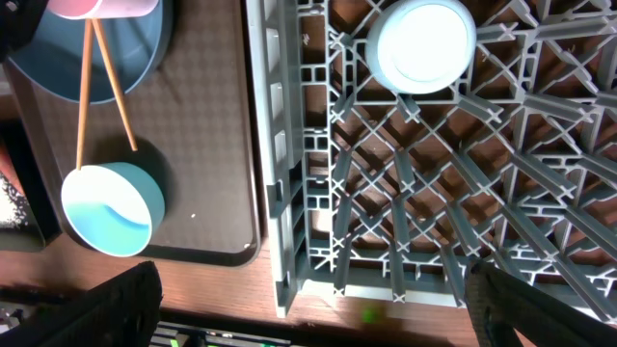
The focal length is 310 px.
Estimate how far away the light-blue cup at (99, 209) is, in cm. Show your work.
True span ≈ 12.1 cm
Endpoints: (64, 209), (164, 209)
Apparent span = 164 - 64 = 100 px
Depth = focal length · true span / apparent span = 310 · 12.1 / 100 = 37.5 cm
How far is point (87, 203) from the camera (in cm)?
39.7
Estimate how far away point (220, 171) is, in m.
0.368
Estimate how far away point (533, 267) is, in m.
0.315
